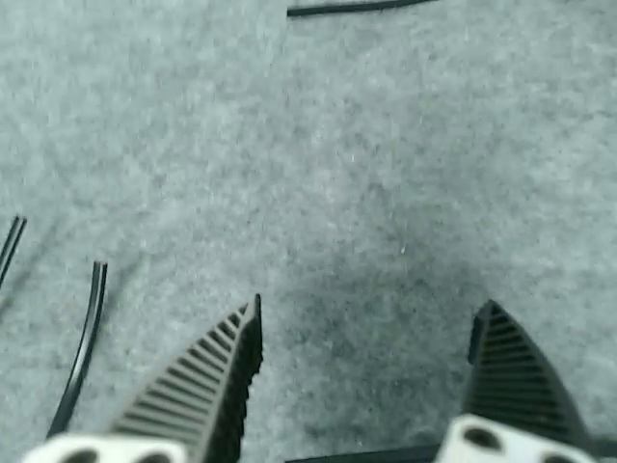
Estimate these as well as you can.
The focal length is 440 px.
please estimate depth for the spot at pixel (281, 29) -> 19.4 cm
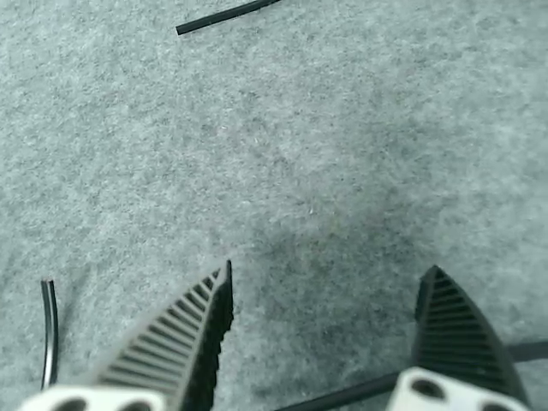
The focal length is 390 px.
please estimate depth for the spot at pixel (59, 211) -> 17.7 cm
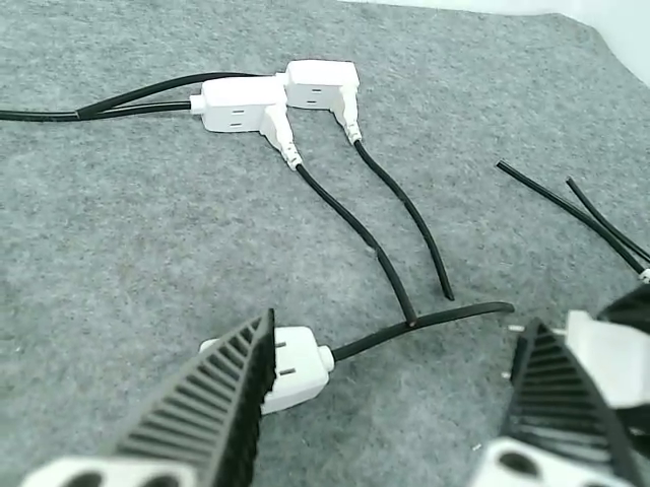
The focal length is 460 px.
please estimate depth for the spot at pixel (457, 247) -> 25.4 cm
